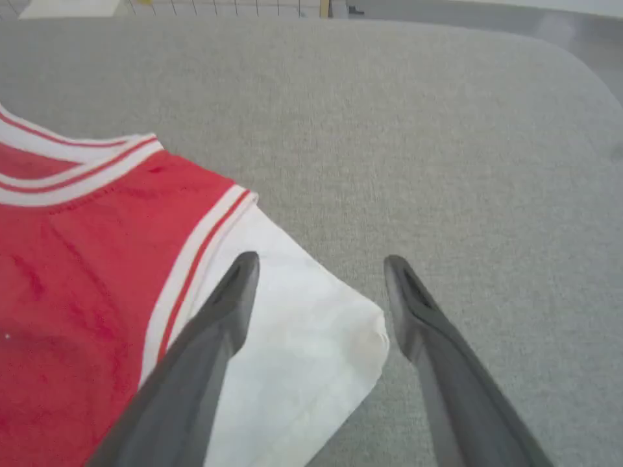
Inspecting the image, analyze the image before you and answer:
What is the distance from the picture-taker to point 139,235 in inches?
7.28

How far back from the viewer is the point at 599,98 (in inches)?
11.61

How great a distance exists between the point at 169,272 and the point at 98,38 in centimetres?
25.7

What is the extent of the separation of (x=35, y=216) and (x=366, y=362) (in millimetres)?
213

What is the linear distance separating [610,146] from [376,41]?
0.738 feet

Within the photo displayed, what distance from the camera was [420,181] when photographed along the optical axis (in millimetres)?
224

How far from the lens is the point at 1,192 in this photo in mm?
196

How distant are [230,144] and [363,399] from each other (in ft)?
0.594

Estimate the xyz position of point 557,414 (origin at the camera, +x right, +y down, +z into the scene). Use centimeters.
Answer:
(13.3, 9.8, 17.0)

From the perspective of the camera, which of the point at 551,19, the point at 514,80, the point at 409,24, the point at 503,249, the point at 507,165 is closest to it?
the point at 503,249

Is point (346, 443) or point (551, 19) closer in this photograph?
point (346, 443)

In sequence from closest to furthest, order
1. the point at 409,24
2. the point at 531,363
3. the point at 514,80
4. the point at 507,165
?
the point at 531,363, the point at 507,165, the point at 514,80, the point at 409,24

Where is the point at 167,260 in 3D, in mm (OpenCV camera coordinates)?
(-80, 15, 179)

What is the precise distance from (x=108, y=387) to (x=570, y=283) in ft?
0.889

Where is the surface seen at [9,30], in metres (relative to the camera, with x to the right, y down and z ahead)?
(-0.293, -0.197, 0.291)

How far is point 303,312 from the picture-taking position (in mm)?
175

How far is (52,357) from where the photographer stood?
15.6 centimetres

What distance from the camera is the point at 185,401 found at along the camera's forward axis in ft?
0.202

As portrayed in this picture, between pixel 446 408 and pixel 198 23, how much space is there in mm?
368

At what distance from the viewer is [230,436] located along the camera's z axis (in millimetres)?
150

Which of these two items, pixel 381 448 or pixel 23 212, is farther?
pixel 23 212

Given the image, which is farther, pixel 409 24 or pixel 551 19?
pixel 551 19

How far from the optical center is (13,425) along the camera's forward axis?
14.3 cm
